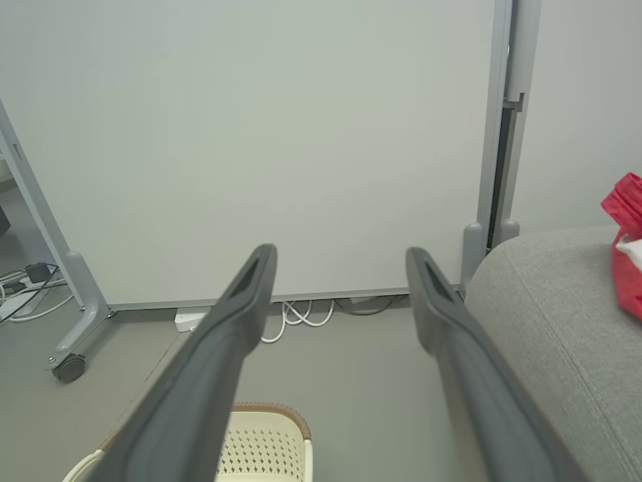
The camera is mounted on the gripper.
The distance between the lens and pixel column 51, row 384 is 77.0 cm.
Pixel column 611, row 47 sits 50.8 cm from the camera.
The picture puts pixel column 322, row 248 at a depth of 75.5 cm.
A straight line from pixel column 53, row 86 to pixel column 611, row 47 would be 102.5 cm long.
